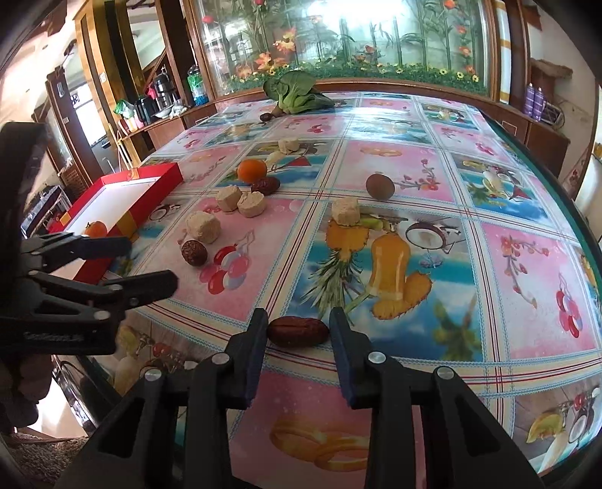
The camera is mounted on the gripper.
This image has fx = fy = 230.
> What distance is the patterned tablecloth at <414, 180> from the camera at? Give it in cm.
20.4 cm
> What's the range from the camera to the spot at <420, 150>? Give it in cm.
24.6 cm
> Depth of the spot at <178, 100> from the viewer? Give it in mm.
1222 mm
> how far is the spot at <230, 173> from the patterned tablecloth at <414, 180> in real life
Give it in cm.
21.6 cm
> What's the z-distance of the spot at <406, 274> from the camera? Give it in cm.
13.5 cm
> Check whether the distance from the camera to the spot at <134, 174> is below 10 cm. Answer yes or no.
no
